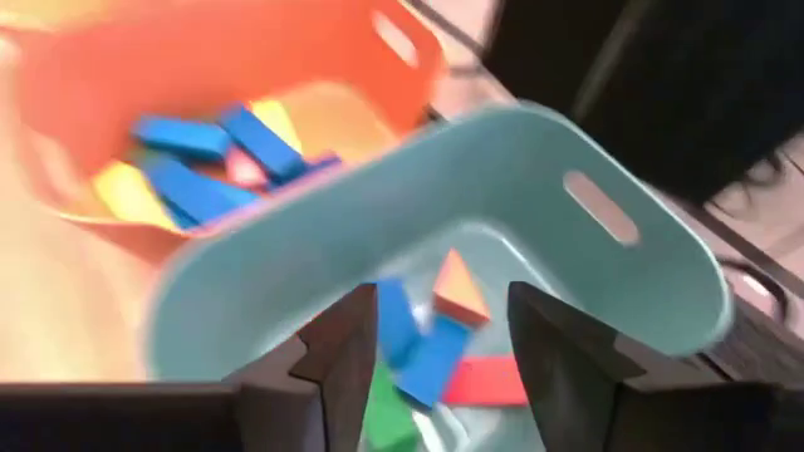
If you covered the half of the photo that doesn't show the part of the orange bin @ (189, 57), which half would stay visible, left or right?
Options: left | right
Answer: left
With x increasing rightward, is the step dx from the image centre to the orange bin @ (189, 57) positive?
Options: yes | no
Answer: no
